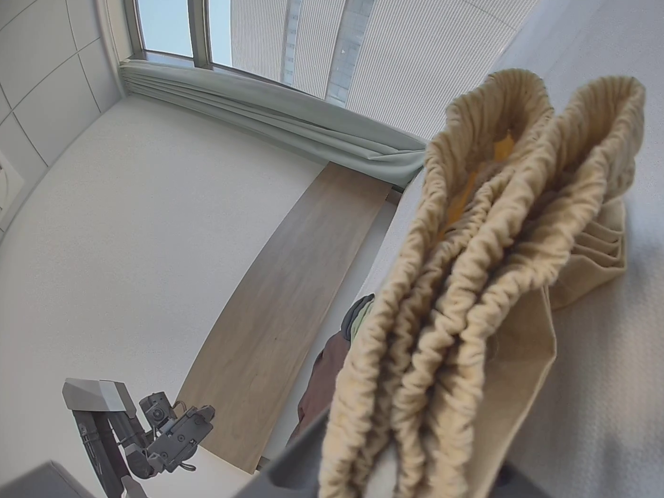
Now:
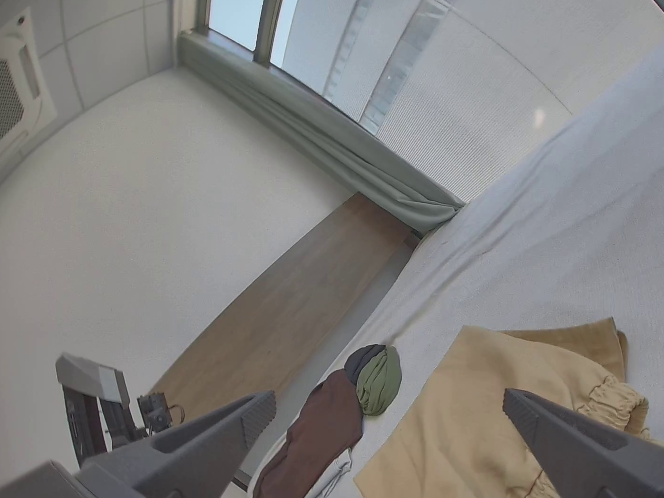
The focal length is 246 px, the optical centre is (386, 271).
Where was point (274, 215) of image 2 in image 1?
[252, 206]
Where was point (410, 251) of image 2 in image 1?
[394, 207]
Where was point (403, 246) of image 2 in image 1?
[386, 203]
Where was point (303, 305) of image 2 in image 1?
[298, 285]
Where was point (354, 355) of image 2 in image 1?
[347, 313]
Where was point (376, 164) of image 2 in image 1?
[339, 128]
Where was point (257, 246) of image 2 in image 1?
[242, 239]
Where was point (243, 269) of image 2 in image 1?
[233, 266]
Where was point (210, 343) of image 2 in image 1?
[217, 344]
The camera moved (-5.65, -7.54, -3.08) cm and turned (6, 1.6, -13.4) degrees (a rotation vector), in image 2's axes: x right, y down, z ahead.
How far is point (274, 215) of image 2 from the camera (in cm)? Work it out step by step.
Same point in image 1: (252, 206)
Lens distortion: too large to triangulate
Depth ~ 116.5 cm
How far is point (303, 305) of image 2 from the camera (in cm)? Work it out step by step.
Same point in image 1: (298, 285)
Lens distortion: small
With the camera's turn undone = (298, 285) rotated by (-6, -1.6, 13.4) degrees = (286, 289)
Shift in x = 286 - 303 = -17 px
Pixels from centre = 286 - 386 = -100 px
Depth = (focal length * move right - pixels from centre * move ahead) / shift = (246 * (-5.65) - (-100) * (-3.08)) / (-17) = (-1389.9 - 308) / (-17) = -1697.9 / (-17) = 99.9 cm
